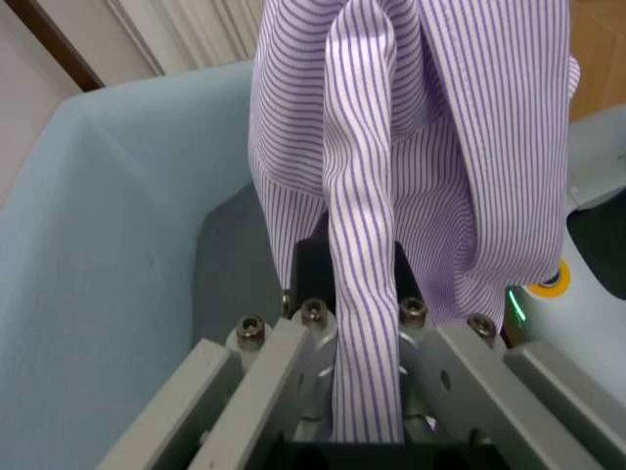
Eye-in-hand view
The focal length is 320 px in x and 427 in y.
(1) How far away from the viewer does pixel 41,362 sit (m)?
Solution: 0.475m
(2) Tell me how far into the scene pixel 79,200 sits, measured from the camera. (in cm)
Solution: 61.8cm
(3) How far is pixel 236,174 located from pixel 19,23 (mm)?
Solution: 530mm
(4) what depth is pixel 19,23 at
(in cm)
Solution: 70.5cm
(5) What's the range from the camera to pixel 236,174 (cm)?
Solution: 84.9cm
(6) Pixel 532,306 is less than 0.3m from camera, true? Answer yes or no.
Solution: no
